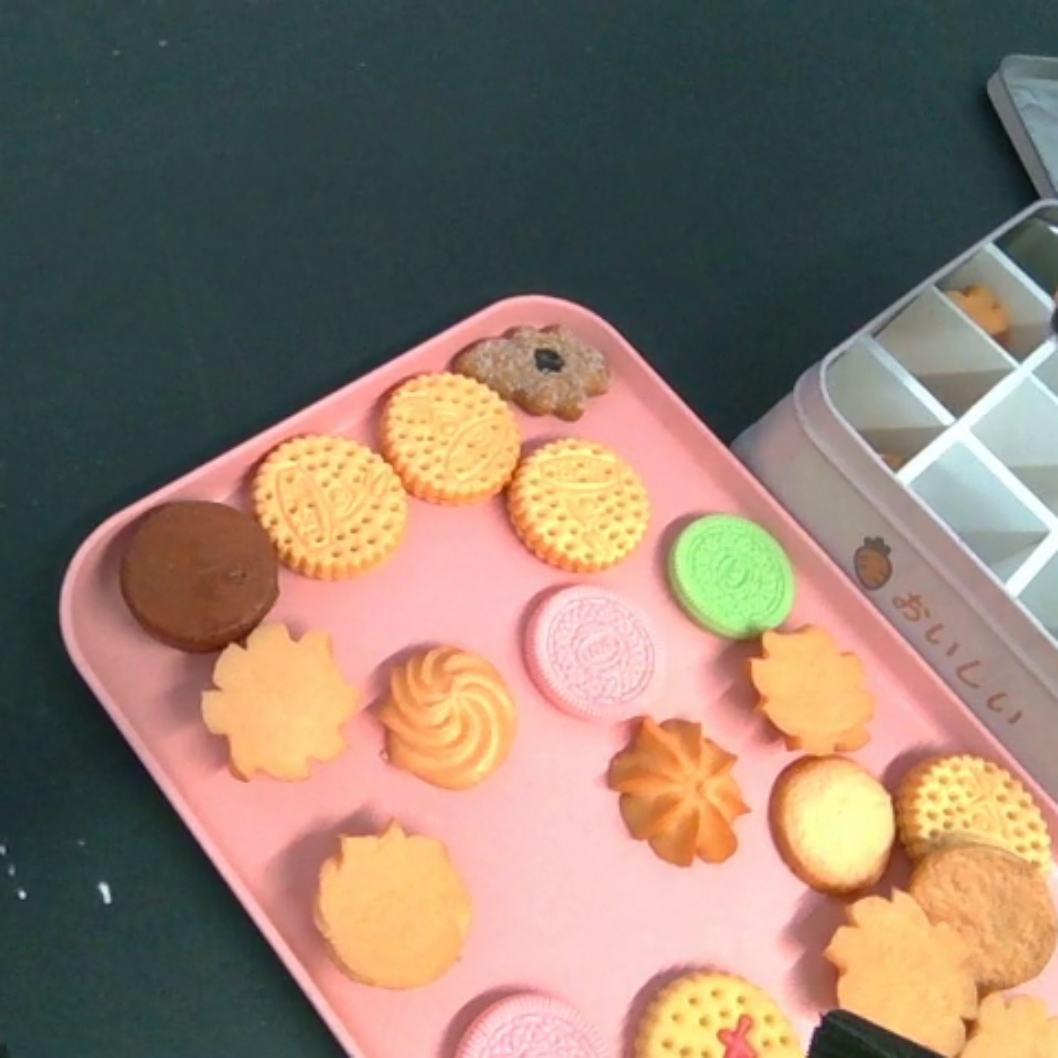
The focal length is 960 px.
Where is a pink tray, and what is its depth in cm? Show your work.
Pixel: (594, 920)
Endpoints: (255, 439), (744, 975)
Size in the image = √((744 - 255)² + (975 - 439)²) = 726 px
True size ≈ 21.3 cm
Distance from the camera = focal length × true size / size in the image = 960 × 21.3 / 726 = 28.2 cm
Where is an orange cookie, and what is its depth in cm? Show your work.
Pixel: (329, 490)
Endpoints: (298, 437), (364, 570)
Size in the image = √((364 - 298)² + (570 - 437)²) = 148 px
True size ≈ 4.7 cm
Distance from the camera = focal length × true size / size in the image = 960 × 4.7 / 148 = 30.5 cm
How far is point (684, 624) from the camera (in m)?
0.314
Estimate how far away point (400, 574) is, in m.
0.299
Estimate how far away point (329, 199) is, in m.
0.364
